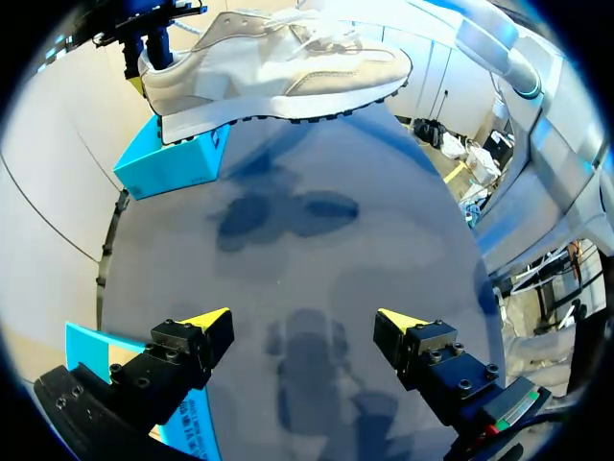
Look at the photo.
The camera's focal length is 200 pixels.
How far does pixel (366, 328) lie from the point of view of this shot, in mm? 307
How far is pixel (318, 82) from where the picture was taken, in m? 0.132
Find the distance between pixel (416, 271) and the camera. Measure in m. 0.355
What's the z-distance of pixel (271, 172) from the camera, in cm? 49.0
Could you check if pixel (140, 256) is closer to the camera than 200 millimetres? Nope.
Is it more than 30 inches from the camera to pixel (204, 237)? Nope.
